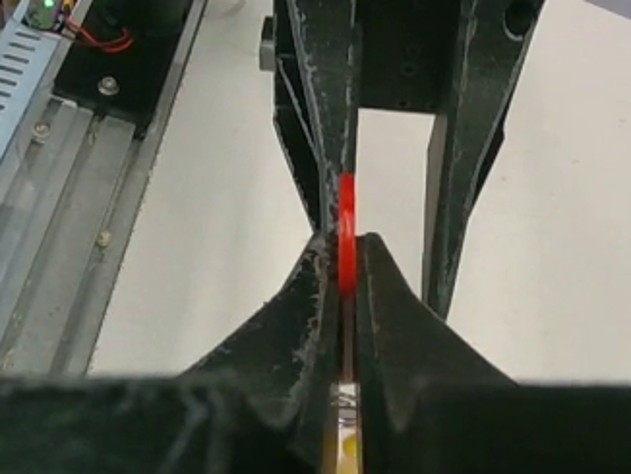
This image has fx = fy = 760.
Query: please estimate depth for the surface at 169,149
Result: 52.4 centimeters
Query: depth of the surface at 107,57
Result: 54.1 centimeters
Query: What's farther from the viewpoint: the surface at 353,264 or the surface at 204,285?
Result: the surface at 204,285
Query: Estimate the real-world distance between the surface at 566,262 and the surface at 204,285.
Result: 29.5 centimeters
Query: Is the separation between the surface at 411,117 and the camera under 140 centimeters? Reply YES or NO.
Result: YES
